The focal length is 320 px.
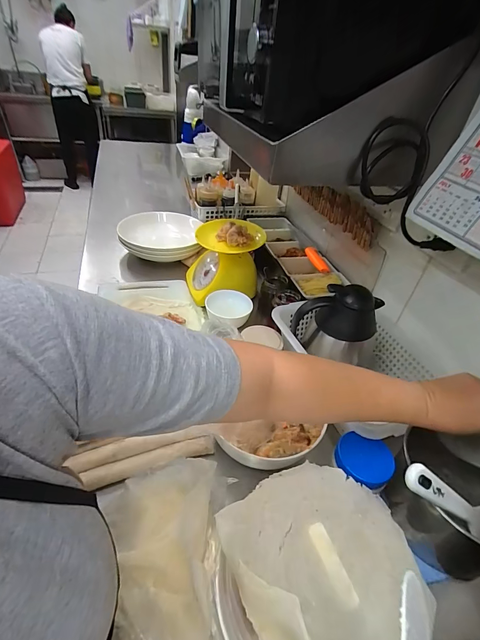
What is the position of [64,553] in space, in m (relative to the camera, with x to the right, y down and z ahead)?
(-0.101, 0.135, 0.183)

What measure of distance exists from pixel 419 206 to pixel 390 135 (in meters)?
0.110

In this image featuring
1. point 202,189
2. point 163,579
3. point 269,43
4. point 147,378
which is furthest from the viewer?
point 202,189

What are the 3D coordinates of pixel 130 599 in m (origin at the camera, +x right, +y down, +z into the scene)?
(-0.100, 0.254, 0.288)

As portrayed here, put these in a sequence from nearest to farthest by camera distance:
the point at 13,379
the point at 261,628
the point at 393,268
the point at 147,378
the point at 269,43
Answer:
the point at 13,379 < the point at 147,378 < the point at 261,628 < the point at 269,43 < the point at 393,268

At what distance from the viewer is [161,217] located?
3.367 ft

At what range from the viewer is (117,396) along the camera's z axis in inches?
7.87

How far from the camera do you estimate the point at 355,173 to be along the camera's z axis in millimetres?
490

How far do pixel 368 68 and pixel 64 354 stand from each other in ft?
2.006

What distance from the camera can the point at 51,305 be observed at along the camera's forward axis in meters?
0.178

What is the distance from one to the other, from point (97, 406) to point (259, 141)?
0.475 metres

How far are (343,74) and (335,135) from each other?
0.359 feet

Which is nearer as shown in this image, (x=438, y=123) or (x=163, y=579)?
(x=163, y=579)

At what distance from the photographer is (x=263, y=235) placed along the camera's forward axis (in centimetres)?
75.1

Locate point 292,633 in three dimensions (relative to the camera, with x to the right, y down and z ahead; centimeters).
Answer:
(4.3, 25.9, 26.1)

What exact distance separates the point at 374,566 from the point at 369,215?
59.8cm

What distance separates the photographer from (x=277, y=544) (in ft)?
1.006

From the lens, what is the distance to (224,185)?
41.98 inches

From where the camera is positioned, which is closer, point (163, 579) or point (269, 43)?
point (163, 579)

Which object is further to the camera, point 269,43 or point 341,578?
point 269,43

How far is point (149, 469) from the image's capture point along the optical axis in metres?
0.454

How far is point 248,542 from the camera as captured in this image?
309 millimetres

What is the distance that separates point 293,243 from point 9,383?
849 millimetres
